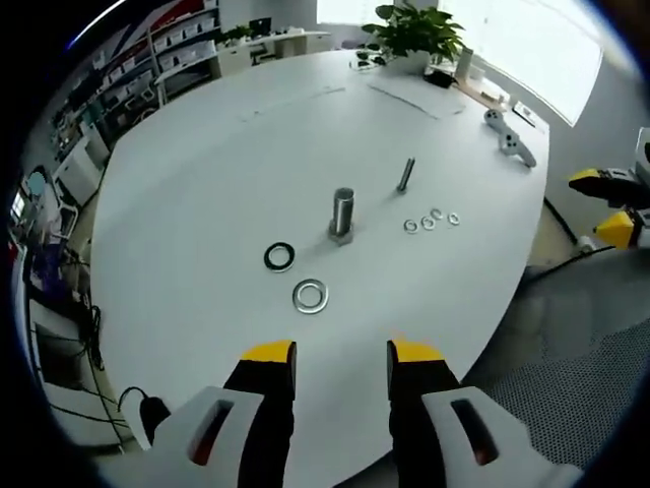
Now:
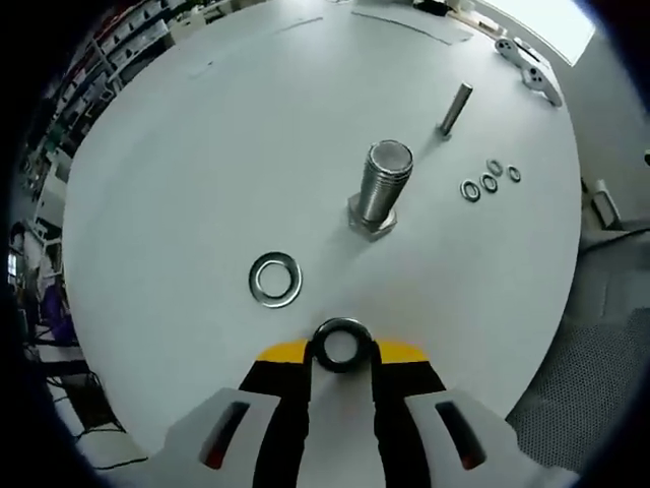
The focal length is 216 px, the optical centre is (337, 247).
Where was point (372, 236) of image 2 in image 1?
[338, 243]
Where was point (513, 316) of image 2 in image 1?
[438, 311]
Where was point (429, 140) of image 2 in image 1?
[389, 194]
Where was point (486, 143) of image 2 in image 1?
[435, 198]
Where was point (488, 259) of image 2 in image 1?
[416, 268]
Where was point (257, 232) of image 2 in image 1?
[275, 230]
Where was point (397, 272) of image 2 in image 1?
[351, 264]
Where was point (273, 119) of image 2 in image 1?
[296, 169]
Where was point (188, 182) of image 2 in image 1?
[235, 194]
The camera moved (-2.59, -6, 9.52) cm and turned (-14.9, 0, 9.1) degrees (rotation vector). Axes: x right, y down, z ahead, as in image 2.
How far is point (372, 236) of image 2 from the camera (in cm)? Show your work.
In image 1: (338, 243)
Lens distortion: small
Corrected for the turn = (338, 243) rotated by (14.9, 0, -9.1) degrees = (333, 185)
Parallax in y = 185 - 236 = -51 px
Pixels from centre = 185 - 247 = -62 px
Depth = (focal length · move down - pixels from centre · move ahead) / parallax = (216 · (-6) - (-62) · 9.52) / (-51) = (-1296 - (-590.24)) / (-51) = -705.76 / (-51) = 13.8 cm
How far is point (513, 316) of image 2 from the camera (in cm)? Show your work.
In image 1: (438, 311)
Lens distortion: too large to triangulate
Depth by eye ≈ 12.3 cm
